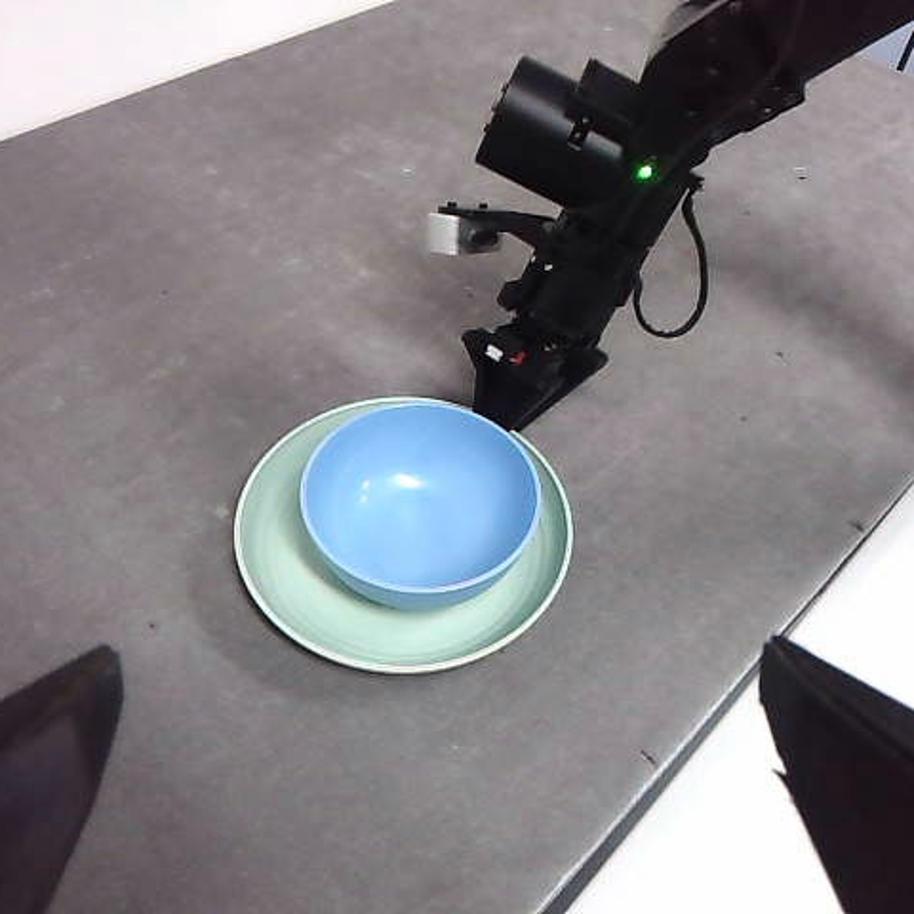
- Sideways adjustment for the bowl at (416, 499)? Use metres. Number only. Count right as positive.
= -0.019
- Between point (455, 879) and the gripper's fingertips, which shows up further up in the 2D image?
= the gripper's fingertips
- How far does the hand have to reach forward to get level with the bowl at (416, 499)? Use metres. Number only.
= 0.398
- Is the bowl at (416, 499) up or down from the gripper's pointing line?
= down
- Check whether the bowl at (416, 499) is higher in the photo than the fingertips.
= yes
